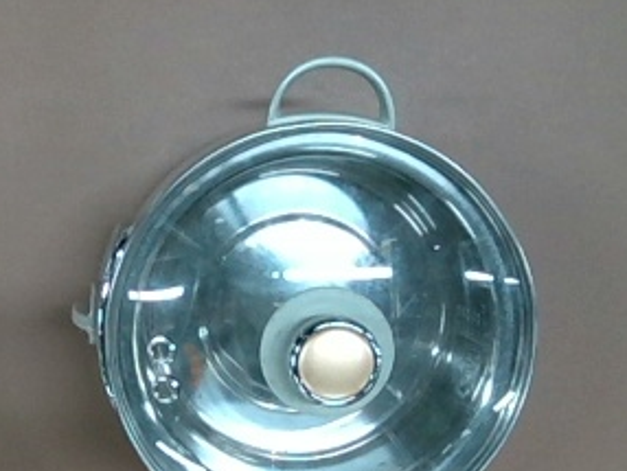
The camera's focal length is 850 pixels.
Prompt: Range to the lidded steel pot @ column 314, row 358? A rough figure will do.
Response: about 0.42 meters

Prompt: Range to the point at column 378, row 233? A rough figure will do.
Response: about 0.58 meters

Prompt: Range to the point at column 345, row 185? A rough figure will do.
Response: about 0.57 meters

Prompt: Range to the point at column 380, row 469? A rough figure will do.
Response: about 0.53 meters

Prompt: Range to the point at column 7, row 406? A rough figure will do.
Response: about 0.58 meters

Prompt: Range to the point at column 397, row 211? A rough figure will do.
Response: about 0.56 meters

